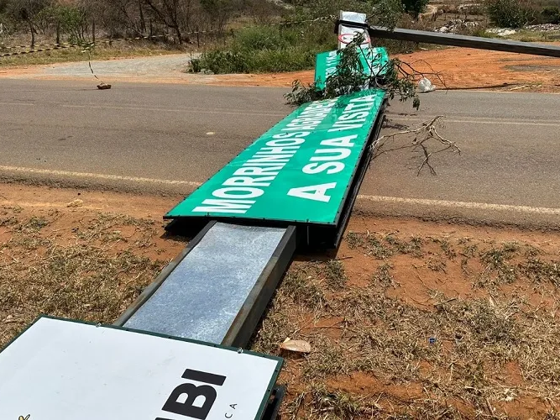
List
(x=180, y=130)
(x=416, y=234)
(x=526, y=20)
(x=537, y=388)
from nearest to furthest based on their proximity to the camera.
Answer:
1. (x=537, y=388)
2. (x=416, y=234)
3. (x=180, y=130)
4. (x=526, y=20)

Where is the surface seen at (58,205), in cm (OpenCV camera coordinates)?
(-253, -5, 538)

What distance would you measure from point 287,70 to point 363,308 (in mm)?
14537

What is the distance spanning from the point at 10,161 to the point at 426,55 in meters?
15.5

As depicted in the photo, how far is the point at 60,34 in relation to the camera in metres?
29.6

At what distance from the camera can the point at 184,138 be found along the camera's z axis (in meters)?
7.82

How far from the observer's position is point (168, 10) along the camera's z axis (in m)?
33.2

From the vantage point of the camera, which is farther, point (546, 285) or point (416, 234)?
point (416, 234)

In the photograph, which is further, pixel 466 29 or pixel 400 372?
pixel 466 29

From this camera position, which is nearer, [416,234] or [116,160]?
[416,234]

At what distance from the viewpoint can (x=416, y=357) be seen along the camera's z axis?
9.55ft

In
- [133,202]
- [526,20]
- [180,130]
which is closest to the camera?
[133,202]

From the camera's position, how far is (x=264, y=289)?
3266mm

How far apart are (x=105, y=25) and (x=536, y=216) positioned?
34.1 metres

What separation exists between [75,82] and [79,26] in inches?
704

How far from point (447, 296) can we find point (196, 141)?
204 inches

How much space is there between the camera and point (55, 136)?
8.17 meters

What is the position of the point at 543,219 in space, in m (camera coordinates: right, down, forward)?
(2.62, 0.10, 4.66)

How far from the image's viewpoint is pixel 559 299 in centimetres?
340

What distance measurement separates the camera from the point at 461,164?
619 cm

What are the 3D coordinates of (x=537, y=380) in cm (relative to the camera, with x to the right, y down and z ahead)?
(149, 99, 271)

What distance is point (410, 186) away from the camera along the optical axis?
5536mm

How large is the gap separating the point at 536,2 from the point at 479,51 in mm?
28690
